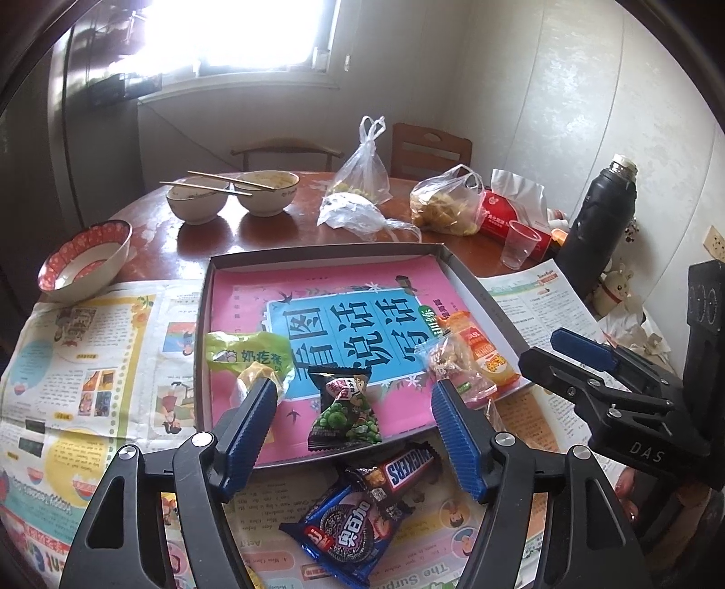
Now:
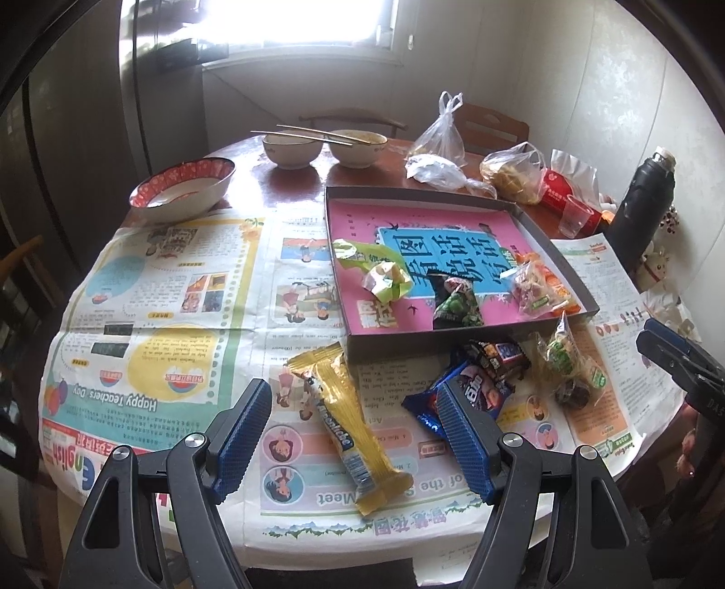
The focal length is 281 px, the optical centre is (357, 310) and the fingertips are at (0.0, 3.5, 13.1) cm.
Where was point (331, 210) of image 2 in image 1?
[215, 286]
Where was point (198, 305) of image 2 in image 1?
[91, 408]
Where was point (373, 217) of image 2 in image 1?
[264, 287]
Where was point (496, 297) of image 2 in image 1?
[406, 382]
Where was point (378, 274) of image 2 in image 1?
[244, 384]
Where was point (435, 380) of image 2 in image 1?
[316, 504]
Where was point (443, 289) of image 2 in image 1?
[326, 392]
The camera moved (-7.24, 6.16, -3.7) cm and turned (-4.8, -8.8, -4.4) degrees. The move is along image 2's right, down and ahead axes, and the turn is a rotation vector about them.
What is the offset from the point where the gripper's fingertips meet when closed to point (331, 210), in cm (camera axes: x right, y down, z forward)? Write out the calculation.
Same point in image 1: (215, 286)
Lens distortion: too large to triangulate
Estimated depth: about 32.5 cm
Right of the camera: about -3.1 cm
Down from the camera: about -12.1 cm
Offset = (right, down, depth) - fingertips = (-3.1, -12.1, 32.5) - (0.0, 3.5, 13.1) = (-3.1, -15.6, 19.4) cm
Between the fingers? no
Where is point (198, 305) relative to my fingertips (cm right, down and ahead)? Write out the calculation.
Same point in image 1: (91, 408)
Lens distortion: too large to triangulate
Estimated depth: about 23.5 cm
Right of the camera: about -15.0 cm
Down from the camera: about -0.4 cm
Offset = (right, down, depth) - fingertips = (-15.0, -0.4, 23.5) - (0.0, 3.5, 13.1) = (-15.0, -3.9, 10.4) cm
Between the fingers? no
